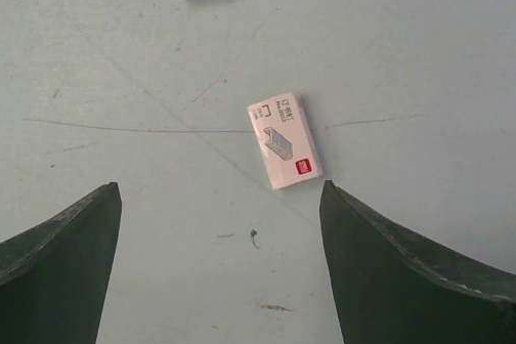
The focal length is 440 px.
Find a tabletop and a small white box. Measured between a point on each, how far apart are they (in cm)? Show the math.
Tabletop: pixel (450, 22), depth ≈ 28.5 cm
Small white box: pixel (284, 141), depth ≈ 26.8 cm
Difference in the image plane ≈ 13.6 cm
Depth difference = 28.5 - 26.8 = 1.7 cm
Straight-line distance = √(difference in the image plane² + depth difference²) = √(13.6² + 1.7²) = 13.7 cm
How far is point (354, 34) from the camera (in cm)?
28.6
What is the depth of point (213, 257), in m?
0.28
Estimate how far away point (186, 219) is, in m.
0.29
